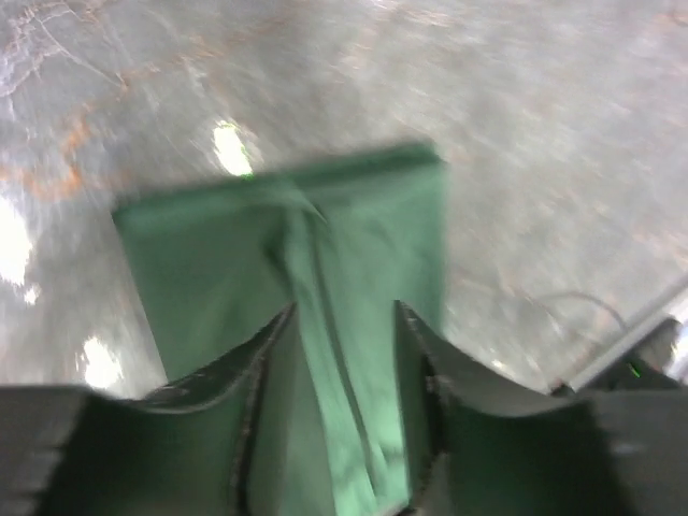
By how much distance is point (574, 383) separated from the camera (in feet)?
1.331

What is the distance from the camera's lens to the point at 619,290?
393 millimetres

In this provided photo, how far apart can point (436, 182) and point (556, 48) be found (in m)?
0.115

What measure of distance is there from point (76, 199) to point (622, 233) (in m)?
0.398

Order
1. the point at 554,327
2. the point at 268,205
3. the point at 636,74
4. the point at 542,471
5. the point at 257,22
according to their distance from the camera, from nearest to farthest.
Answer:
the point at 542,471 → the point at 257,22 → the point at 268,205 → the point at 636,74 → the point at 554,327

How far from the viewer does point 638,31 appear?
28.7 centimetres

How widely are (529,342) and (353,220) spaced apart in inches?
8.26

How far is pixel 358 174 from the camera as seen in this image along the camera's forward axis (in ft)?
0.686

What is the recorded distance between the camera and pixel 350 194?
0.209 m

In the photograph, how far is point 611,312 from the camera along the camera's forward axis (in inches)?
15.67

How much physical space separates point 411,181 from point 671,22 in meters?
0.250

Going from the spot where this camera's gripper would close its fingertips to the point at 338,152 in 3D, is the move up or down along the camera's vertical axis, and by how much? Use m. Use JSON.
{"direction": "up", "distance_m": 0.070}

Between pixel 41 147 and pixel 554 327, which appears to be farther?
pixel 554 327

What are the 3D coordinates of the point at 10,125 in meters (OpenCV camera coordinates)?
(-0.112, -0.044, 0.137)

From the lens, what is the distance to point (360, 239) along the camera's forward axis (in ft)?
0.719

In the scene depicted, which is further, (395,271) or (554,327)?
(554,327)

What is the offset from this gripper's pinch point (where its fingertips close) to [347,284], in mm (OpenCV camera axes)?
(0, -5, 75)

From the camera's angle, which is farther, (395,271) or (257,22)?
(395,271)

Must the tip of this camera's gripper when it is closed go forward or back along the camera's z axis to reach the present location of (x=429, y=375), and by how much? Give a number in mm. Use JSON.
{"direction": "back", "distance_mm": 60}

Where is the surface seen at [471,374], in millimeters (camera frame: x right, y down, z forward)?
(25, 24, 87)

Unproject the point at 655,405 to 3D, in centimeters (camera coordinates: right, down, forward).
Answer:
(2.4, 1.2, 3.3)

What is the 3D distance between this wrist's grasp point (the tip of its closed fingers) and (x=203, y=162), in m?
0.085

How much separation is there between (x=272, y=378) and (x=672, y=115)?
402 mm

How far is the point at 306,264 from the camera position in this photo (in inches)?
8.20

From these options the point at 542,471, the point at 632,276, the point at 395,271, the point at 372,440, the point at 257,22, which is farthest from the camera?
the point at 632,276

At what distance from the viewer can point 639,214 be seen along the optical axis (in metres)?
0.367

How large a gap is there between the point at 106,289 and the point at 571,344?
0.369 m
